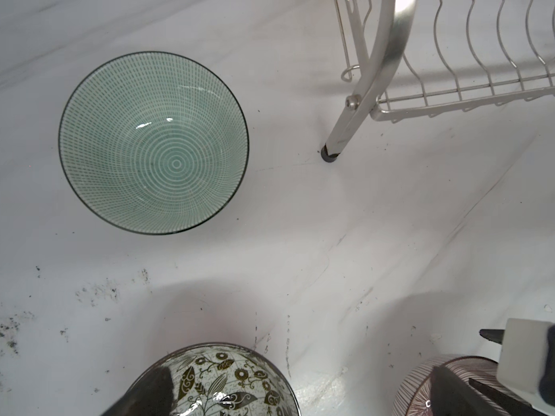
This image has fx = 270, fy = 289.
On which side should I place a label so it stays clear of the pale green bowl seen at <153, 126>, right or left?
Right.

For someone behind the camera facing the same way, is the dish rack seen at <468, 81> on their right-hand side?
Yes.

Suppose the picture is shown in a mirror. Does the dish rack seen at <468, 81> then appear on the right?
No.

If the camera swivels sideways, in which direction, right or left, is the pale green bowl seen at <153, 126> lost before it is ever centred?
Right.

